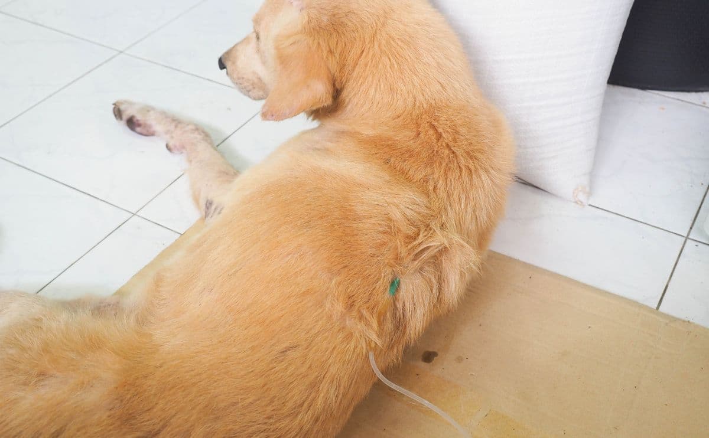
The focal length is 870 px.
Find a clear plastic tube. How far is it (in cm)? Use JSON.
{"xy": [416, 398], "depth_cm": 114.5}
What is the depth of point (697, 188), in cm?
141.8
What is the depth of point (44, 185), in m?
1.387
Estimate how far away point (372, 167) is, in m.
1.077
